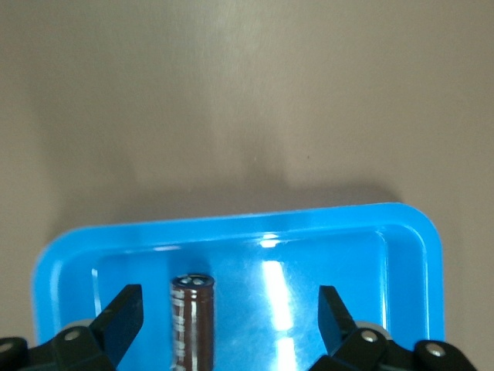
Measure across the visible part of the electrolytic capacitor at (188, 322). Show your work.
Physical size ~ 2.7 cm
Edges: (173, 322), (214, 322)
Size in pixels = 214 - 173 = 41 px
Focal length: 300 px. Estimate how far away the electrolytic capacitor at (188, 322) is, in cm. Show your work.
Distance = focal length * physical size / size in pixels = 300 * 2.7 / 41 = 19.8 cm
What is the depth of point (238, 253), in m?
0.218
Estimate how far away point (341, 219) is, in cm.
19.2
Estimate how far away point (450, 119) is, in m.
0.231
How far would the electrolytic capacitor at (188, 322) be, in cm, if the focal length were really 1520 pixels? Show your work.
Distance = focal length * physical size / size in pixels = 1520 * 2.7 / 41 = 100.1 cm
